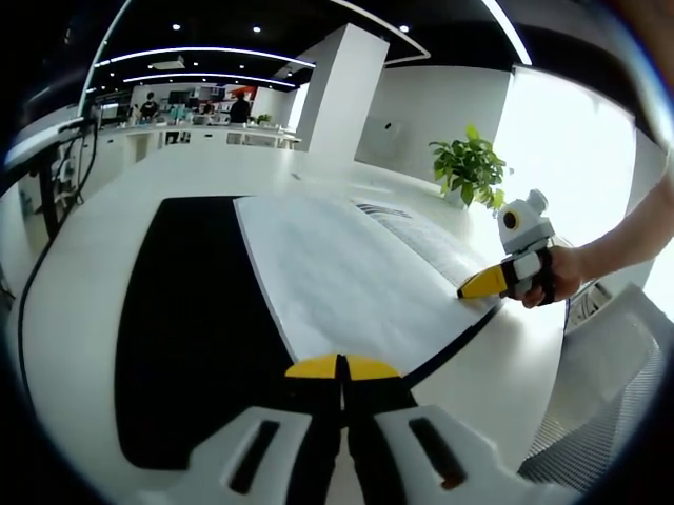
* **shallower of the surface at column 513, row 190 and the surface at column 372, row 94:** the surface at column 513, row 190
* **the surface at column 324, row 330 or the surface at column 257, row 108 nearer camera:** the surface at column 324, row 330
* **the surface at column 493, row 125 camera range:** 1.9 metres
